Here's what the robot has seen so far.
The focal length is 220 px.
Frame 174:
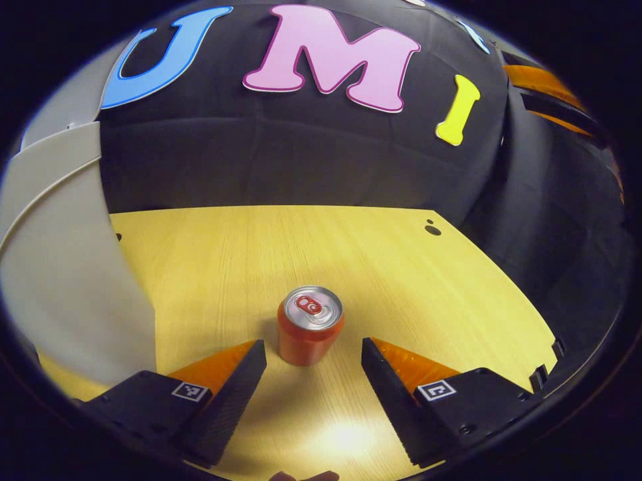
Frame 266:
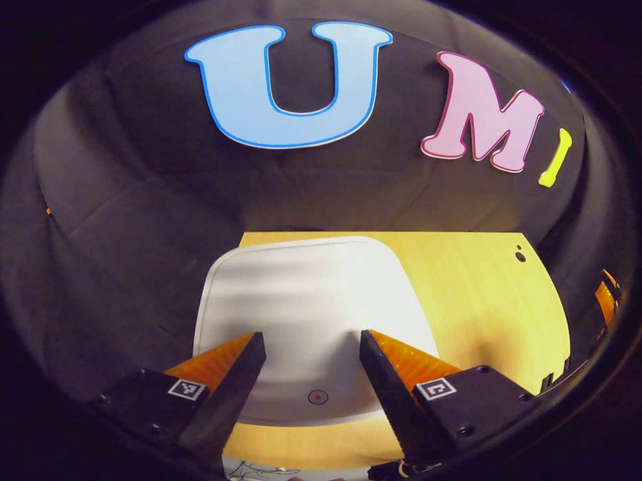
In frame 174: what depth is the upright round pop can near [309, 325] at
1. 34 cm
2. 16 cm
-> 2.
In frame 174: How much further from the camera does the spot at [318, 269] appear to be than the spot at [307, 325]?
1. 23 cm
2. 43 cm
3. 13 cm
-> 1.
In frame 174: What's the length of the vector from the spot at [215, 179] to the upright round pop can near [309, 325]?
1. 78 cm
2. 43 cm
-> 2.
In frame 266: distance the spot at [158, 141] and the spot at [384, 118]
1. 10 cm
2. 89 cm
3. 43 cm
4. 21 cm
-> 3.
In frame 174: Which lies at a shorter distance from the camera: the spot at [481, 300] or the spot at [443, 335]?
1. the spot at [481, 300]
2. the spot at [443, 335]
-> 2.
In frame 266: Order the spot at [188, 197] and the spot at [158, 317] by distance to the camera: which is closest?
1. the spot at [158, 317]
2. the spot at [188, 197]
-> 2.
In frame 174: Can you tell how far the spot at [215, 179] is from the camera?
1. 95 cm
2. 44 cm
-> 2.
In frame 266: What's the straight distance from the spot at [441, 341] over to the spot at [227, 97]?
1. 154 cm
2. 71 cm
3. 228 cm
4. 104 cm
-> 2.
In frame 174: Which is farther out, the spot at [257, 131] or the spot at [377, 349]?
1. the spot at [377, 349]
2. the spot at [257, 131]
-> 2.
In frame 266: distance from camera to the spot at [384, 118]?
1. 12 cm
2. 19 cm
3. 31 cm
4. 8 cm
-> 3.
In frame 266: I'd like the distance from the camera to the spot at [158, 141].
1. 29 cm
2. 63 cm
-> 1.
